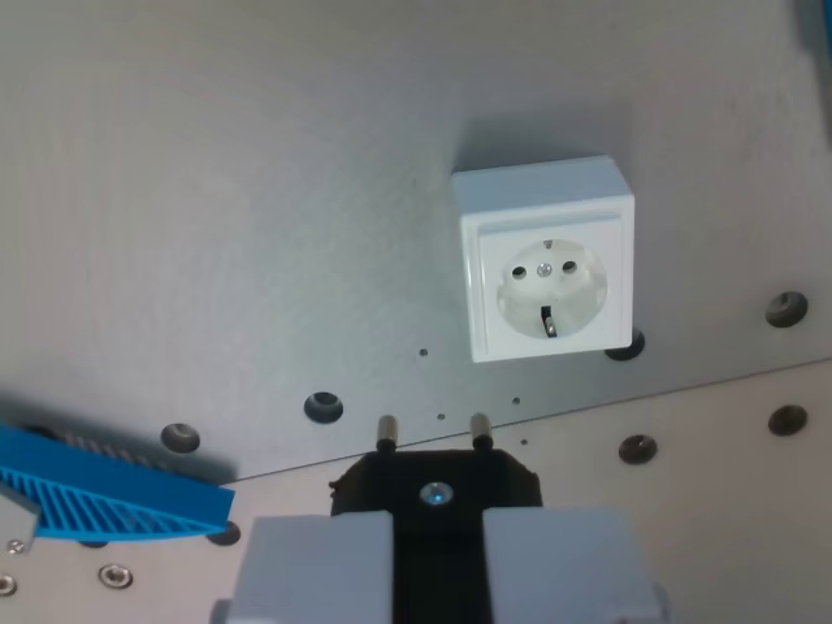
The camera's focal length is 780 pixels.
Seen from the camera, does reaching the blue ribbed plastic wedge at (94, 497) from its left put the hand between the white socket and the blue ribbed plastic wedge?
no
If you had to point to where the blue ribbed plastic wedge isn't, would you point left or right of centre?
right
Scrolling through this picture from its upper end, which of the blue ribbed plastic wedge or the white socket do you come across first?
the white socket
